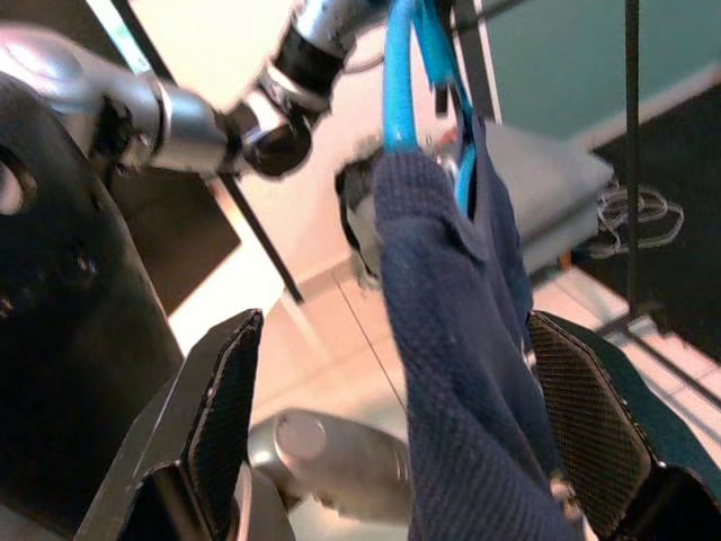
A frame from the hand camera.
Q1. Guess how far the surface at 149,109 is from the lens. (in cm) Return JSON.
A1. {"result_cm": 33}

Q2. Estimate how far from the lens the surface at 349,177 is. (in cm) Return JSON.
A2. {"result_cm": 106}

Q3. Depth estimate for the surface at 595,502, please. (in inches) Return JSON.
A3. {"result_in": 3}

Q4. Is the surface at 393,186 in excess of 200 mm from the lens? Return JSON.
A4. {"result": false}

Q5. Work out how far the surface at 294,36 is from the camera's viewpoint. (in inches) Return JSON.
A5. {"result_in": 14}

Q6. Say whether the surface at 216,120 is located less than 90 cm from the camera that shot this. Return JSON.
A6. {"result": true}

